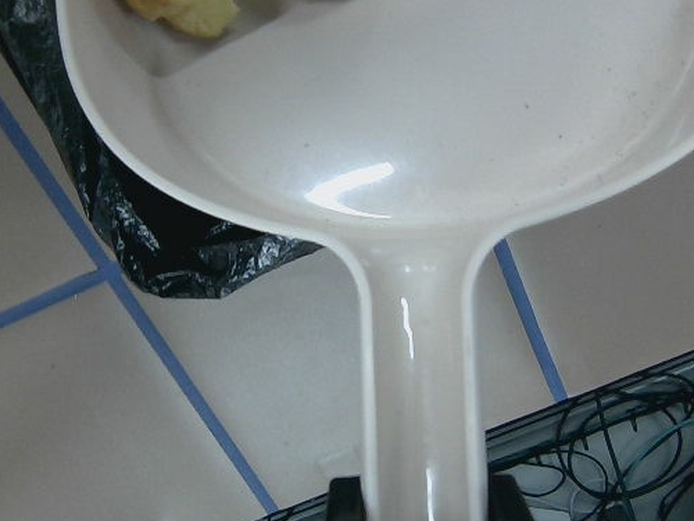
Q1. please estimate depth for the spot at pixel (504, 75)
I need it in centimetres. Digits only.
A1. 22

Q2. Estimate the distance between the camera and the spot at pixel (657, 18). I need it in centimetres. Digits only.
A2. 21

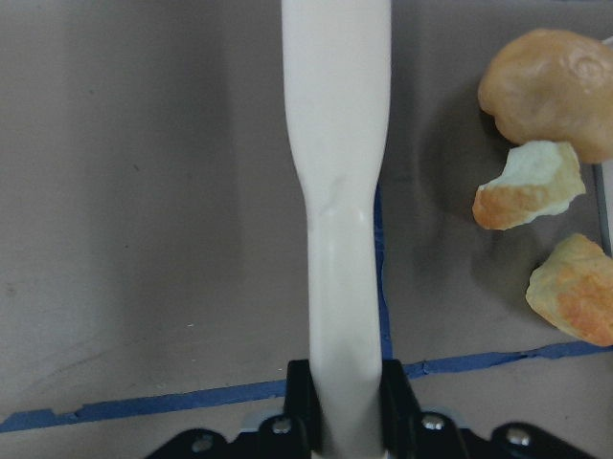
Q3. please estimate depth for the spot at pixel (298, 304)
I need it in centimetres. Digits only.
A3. 26

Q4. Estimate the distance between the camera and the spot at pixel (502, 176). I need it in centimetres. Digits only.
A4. 26

